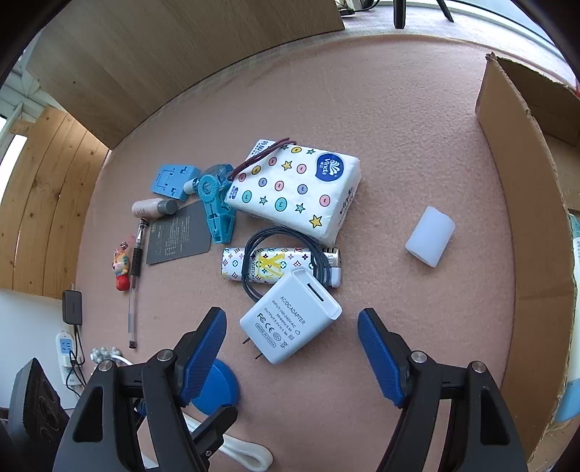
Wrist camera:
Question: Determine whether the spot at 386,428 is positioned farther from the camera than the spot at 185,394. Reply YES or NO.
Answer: YES

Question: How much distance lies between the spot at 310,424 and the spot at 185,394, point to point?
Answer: 3.9 inches

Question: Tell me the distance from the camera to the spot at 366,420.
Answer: 4.2 inches

